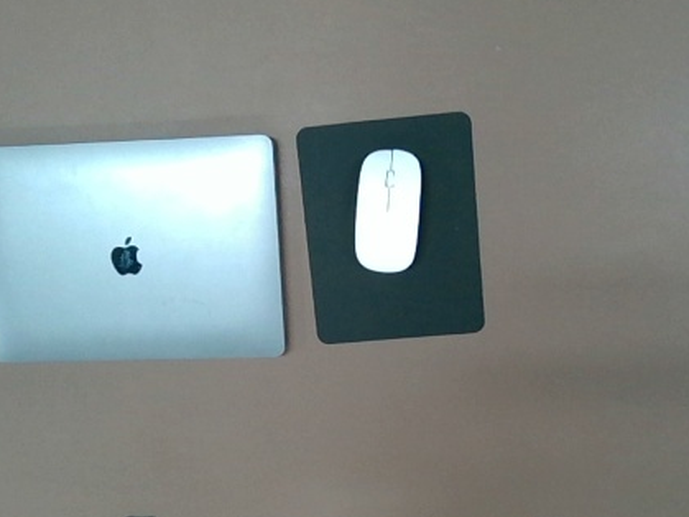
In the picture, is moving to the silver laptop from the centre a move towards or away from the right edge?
away from
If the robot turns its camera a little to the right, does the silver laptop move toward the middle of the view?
no
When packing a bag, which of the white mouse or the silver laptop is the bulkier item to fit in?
the silver laptop
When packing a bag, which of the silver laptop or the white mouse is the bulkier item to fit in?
the silver laptop
